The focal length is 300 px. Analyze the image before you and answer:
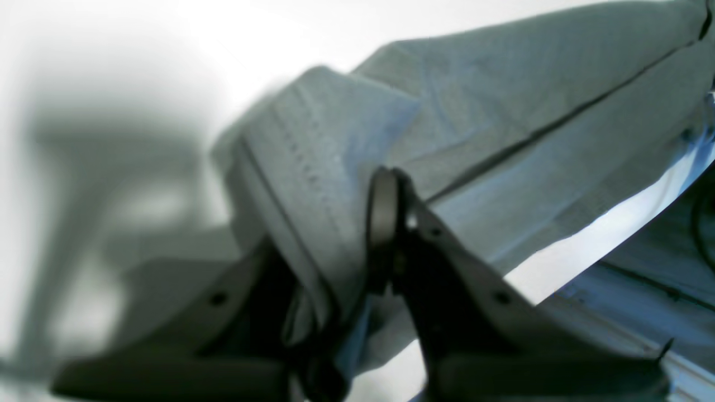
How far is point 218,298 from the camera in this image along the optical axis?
6.8cm

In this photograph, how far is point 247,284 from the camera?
0.233 ft

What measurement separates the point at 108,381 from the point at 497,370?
0.179ft

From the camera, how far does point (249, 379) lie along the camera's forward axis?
0.136 feet

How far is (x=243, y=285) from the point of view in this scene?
71 millimetres

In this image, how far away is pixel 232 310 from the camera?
0.063 metres

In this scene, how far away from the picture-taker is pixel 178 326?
2.27 inches

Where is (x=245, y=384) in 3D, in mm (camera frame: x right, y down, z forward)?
(-16, 25, 41)

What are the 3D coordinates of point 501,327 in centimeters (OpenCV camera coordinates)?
(2.6, 2.3, 5.7)

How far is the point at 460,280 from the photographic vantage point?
0.070 metres

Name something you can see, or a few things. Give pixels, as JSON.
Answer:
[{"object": "T-shirt", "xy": [503, 100]}]

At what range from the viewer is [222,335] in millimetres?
57
